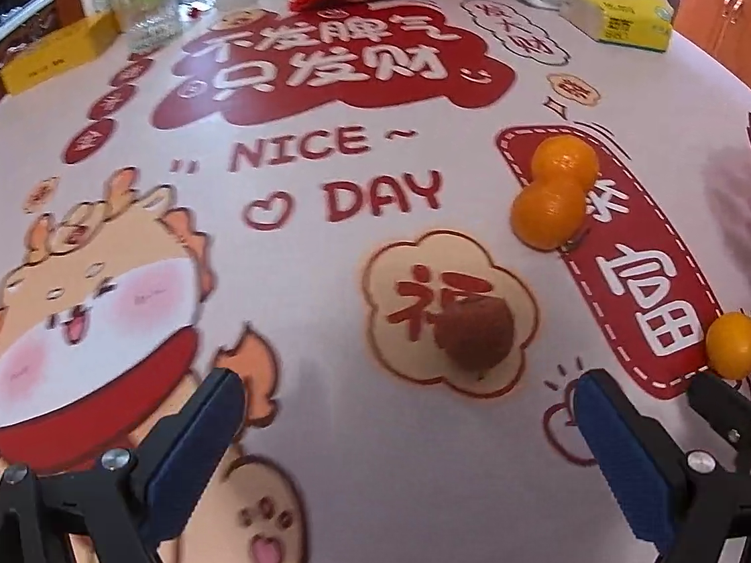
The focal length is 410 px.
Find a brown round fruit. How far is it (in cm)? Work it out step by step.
Location: (475, 329)
Endpoints: (434, 334), (513, 334)
Apparent span = 513 − 434 = 79 px
Real span ≈ 3.1 cm
Distance from the camera = focal length × real span / apparent span = 410 × 3.1 / 79 = 16.1 cm
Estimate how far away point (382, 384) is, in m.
0.16
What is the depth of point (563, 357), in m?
0.17
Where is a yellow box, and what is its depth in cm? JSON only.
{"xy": [620, 5], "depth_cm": 40.0}
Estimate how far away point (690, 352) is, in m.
0.17
